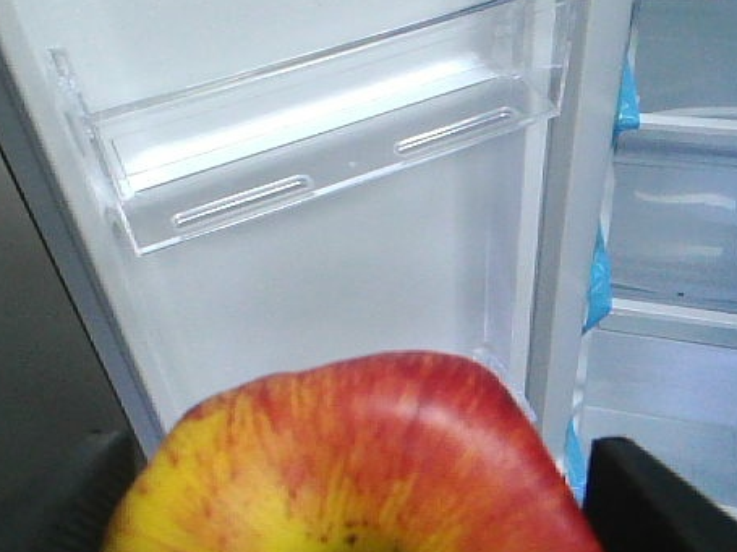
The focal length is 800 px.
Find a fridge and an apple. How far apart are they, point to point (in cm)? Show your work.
Fridge: pixel (574, 159), depth ≈ 67.1 cm
Apple: pixel (347, 531), depth ≈ 9.3 cm
Offset in the image plane ≈ 22.5 cm
Depth offset = 67.1 - 9.3 = 57.8 cm
Straight-line distance = sqrt(offset in the image plane^2 + depth offset^2) = sqrt(22.5^2 + 57.8^2) = 62.0 cm
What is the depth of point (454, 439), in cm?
9.5
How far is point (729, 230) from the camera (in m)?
1.248
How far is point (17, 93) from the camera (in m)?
0.408
